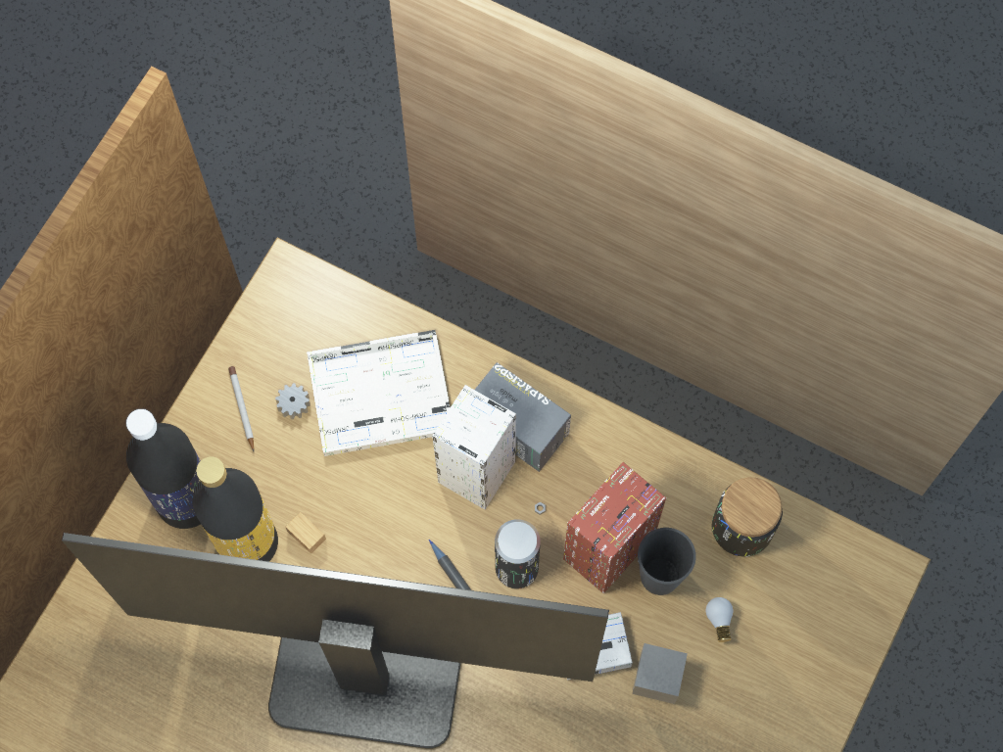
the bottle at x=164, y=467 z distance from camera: 2.06 metres
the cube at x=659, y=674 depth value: 2.14 metres
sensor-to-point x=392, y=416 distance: 2.30 metres
